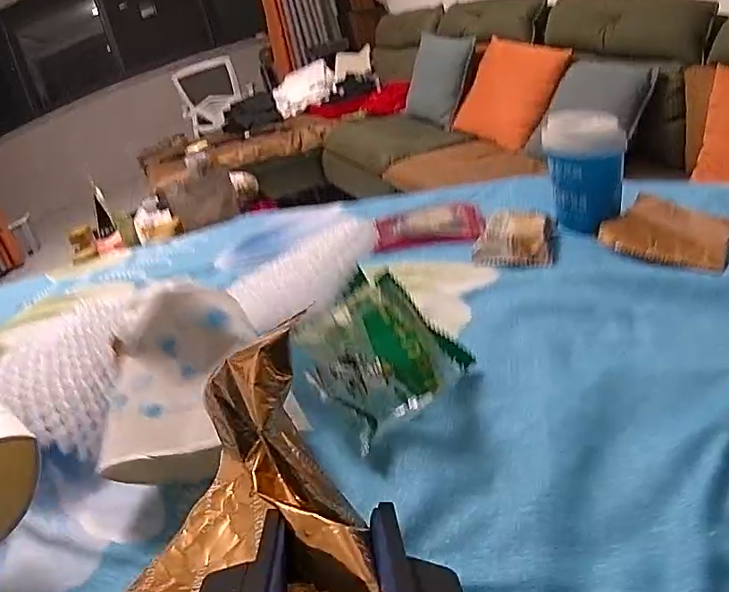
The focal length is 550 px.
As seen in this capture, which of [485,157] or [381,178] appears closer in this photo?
[485,157]

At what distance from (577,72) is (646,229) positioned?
1.457 meters

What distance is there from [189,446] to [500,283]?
20.8 cm

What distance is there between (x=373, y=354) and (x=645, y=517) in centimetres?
12.6

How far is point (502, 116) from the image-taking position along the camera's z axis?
183.0 cm

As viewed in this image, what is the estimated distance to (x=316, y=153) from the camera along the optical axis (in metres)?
2.547

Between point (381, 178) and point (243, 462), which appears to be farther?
point (381, 178)

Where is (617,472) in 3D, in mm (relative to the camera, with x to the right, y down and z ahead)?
(95, 61, 180)

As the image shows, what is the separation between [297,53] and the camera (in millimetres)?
3727

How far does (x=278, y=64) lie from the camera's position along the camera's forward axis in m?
3.811

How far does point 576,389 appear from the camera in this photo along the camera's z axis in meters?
0.226

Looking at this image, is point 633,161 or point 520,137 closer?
point 633,161

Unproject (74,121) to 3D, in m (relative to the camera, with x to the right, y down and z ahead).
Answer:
(-2.524, -1.671, 4.271)

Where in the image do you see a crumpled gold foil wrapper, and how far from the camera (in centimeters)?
(267, 461), 12.0 centimeters

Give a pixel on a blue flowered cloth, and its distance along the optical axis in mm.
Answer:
(722,444), 173 mm

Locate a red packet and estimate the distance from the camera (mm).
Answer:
[429, 224], 406 mm

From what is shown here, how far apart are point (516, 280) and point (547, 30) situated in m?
1.913

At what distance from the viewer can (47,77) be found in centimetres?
399.6

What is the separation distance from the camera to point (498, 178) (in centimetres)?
151.2

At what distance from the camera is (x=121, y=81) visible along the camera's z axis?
14.133ft

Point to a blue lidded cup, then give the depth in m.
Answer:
(584,175), 0.345 m
